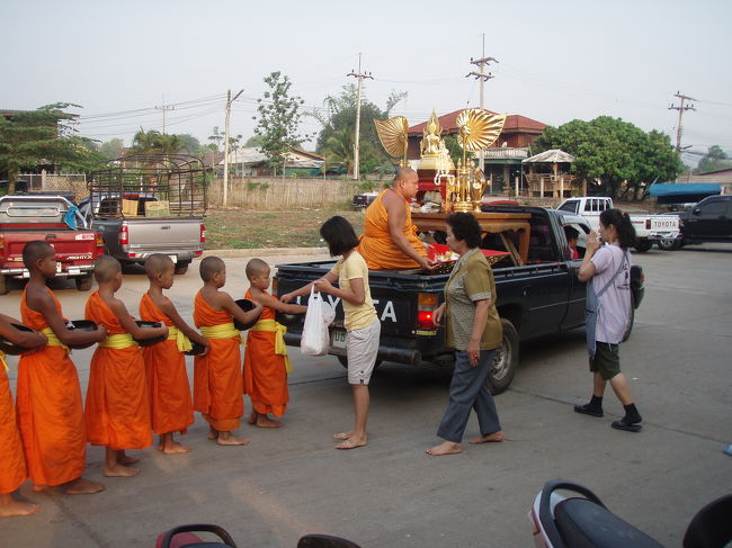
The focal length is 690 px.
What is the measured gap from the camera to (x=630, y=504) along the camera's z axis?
4.14 metres

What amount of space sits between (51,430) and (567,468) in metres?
3.29

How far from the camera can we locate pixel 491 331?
4910mm

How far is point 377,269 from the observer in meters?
6.51

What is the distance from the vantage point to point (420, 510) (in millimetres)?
4020

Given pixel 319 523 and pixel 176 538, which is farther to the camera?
pixel 319 523

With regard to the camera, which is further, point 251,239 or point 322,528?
point 251,239

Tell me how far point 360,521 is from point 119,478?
1.67m

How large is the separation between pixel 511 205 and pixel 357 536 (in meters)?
5.79

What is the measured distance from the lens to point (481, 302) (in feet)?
15.7

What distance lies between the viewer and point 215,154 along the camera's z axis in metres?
77.2

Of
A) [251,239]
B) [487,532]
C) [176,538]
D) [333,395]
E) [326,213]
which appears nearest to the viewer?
[176,538]

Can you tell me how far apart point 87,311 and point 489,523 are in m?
2.78

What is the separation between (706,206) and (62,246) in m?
19.4

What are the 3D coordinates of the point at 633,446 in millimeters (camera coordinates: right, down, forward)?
(2002, 1290, 5164)

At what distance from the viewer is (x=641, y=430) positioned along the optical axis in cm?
552

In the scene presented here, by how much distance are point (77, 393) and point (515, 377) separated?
445cm

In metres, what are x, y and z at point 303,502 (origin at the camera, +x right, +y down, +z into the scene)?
(-0.37, 1.36, 4.11)

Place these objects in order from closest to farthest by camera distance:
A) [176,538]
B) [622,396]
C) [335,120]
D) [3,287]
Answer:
[176,538] < [622,396] < [3,287] < [335,120]

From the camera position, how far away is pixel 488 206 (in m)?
8.87

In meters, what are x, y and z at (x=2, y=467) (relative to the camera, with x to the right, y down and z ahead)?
(-2.00, 1.07, 3.80)

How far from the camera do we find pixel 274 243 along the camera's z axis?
20.3 meters

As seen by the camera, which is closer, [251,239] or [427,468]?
[427,468]
